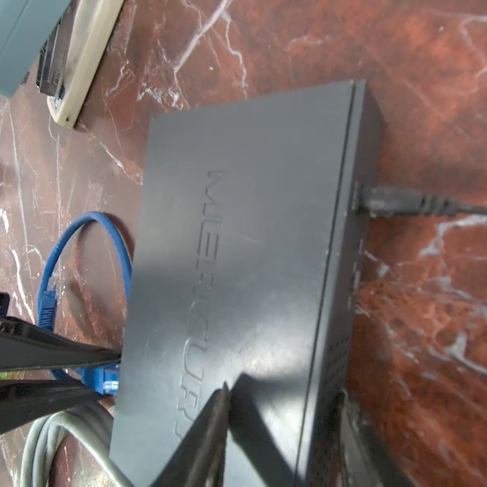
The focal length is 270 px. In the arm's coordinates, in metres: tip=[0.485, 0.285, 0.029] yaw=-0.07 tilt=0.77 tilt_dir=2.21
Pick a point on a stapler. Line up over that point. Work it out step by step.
Stapler: pixel (63, 29)
Where the gripper would land: (276, 402)
Offset right in the picture ≈ -0.178 m
Offset up in the picture ≈ 0.206 m
Picture right, in the arm's axes = (cos(yaw), sin(yaw)) = (cos(-0.07), sin(-0.07)) = (0.998, -0.070)
Picture up, in the arm's axes = (-sin(yaw), cos(yaw)) = (0.070, 0.998)
Move = offset right × picture right + offset up × picture up = -0.178 × (0.998, -0.070) + 0.206 × (0.070, 0.998) = (-0.163, 0.218) m
New position = tip + move = (0.485, 0.285) + (-0.163, 0.218) = (0.322, 0.503) m
Length of the move = √((-0.163)² + 0.218²) = 0.272 m
Lined up to begin with (within 0.02 m)? 0.272 ≥ 0.02, so no
